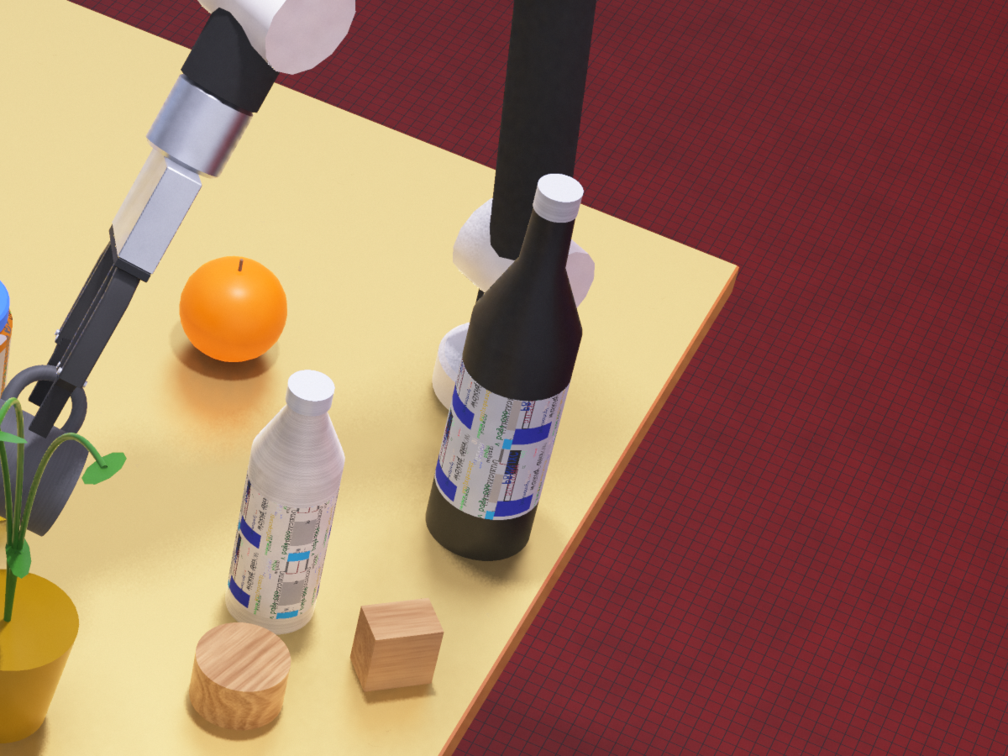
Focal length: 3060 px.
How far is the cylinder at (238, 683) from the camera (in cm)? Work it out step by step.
True size: about 7.1 cm
Edge pixels: (230, 728), (249, 623)
Apparent size = sqrt((249 - 230)^2 + (728 - 623)^2) = 107 px
Distance from the camera = focal length * true size / apparent size = 3060 * 7.1 / 107 = 203.0 cm
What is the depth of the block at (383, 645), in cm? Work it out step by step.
True size: about 6.4 cm
Edge pixels: (351, 650), (442, 638)
Apparent size = sqrt((442 - 351)^2 + (650 - 638)^2) = 92 px
Distance from the camera = focal length * true size / apparent size = 3060 * 6.4 / 92 = 212.9 cm
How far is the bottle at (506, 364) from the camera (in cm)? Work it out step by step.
True size: about 7.5 cm
Edge pixels: (462, 353), (571, 380)
Apparent size = sqrt((571 - 462)^2 + (380 - 353)^2) = 112 px
Distance from the camera = focal length * true size / apparent size = 3060 * 7.5 / 112 = 204.9 cm
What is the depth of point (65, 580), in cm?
205.9
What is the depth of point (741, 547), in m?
3.428
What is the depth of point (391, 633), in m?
2.007
